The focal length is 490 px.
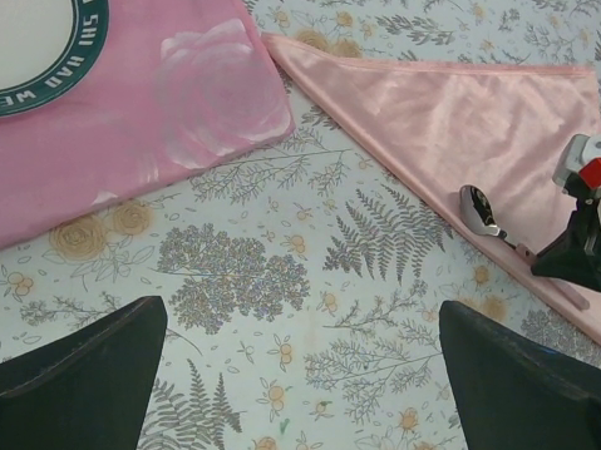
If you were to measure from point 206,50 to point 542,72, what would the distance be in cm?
44.1

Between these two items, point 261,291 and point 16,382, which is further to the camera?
point 261,291

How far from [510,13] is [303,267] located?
458 millimetres

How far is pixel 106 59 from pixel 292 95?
167mm

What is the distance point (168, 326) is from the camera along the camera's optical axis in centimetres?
38.0

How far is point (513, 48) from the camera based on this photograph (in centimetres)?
62.6

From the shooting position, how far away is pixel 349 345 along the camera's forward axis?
435mm

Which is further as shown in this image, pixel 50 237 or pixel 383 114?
pixel 383 114

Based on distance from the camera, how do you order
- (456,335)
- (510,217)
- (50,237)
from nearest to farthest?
(456,335)
(50,237)
(510,217)

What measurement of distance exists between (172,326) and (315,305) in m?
0.124

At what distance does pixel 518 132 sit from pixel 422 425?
36.2 centimetres

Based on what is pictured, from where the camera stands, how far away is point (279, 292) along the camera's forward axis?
16.62 inches

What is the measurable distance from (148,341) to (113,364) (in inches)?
0.97

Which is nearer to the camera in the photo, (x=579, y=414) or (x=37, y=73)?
(x=579, y=414)

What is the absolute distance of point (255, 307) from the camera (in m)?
0.410

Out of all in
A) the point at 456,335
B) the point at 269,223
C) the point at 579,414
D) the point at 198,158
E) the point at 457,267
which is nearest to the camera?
the point at 579,414

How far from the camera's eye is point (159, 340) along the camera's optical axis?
0.483 feet

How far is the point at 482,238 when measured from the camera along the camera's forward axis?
1.715 ft

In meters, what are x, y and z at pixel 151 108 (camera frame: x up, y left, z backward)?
(0.095, 0.122, -0.407)

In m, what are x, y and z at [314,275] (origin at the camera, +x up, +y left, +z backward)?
(-0.045, -0.013, -0.440)

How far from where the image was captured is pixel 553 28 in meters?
0.671

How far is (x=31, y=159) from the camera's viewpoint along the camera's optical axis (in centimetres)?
36.0

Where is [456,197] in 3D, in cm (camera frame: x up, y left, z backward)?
(2.9, -16.6, -52.3)
